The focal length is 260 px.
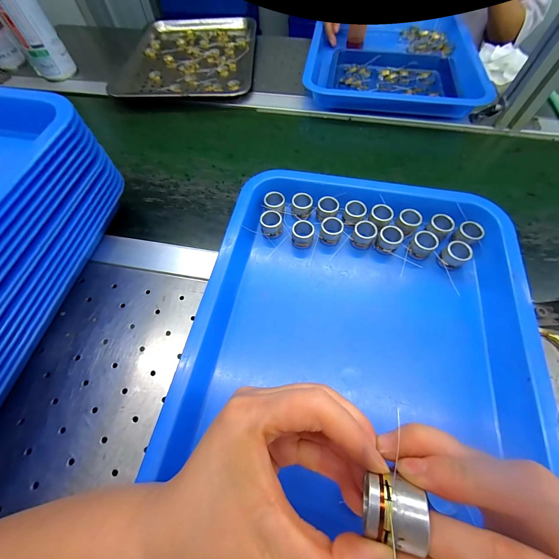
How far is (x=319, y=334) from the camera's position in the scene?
0.261m

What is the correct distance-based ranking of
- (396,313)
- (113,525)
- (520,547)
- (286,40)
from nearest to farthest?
(520,547) → (113,525) → (396,313) → (286,40)

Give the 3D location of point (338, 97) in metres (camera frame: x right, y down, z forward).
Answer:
(0.099, -0.306, 0.437)

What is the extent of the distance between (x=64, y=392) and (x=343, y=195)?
13.83 inches

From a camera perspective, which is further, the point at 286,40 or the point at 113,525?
the point at 286,40

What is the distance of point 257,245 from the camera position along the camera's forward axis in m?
0.308

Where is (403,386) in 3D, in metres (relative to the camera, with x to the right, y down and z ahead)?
(0.113, 0.098, 0.237)

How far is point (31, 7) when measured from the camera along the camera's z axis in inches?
16.55

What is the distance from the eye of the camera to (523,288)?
0.802ft

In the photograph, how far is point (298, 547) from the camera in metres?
0.103

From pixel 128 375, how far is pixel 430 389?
283mm

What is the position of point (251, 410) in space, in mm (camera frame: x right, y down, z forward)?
(-13, 61, 122)

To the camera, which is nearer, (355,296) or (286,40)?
(355,296)

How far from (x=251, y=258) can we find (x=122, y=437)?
20.6 cm

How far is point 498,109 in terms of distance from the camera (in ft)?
1.320

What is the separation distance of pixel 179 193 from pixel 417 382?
0.362 m

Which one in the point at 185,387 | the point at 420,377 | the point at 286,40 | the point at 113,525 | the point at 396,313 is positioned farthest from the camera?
the point at 286,40

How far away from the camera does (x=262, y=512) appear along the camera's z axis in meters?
0.109

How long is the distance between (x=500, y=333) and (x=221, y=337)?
10.39 inches

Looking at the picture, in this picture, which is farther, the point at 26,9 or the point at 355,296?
the point at 26,9

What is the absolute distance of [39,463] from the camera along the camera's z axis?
217mm

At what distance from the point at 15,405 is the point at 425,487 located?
0.327 meters

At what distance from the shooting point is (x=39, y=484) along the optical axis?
0.212 meters
